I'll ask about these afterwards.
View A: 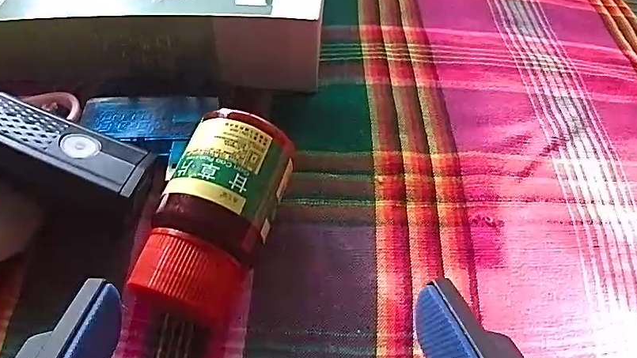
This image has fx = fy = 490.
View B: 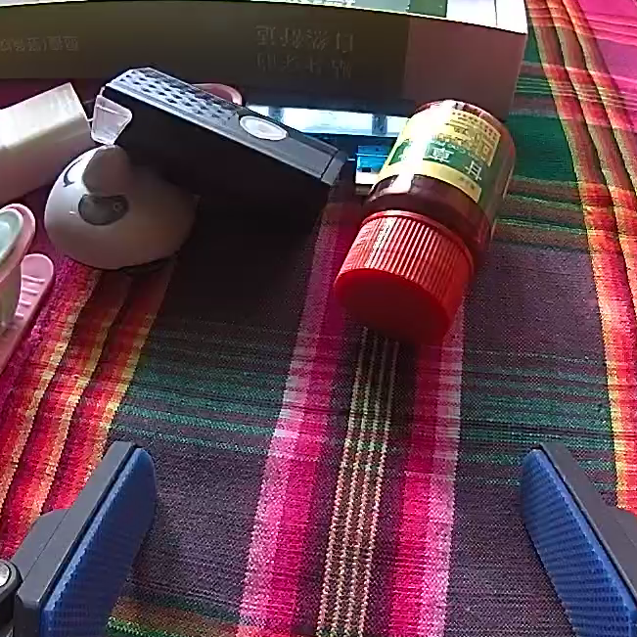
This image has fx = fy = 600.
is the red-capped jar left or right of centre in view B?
right
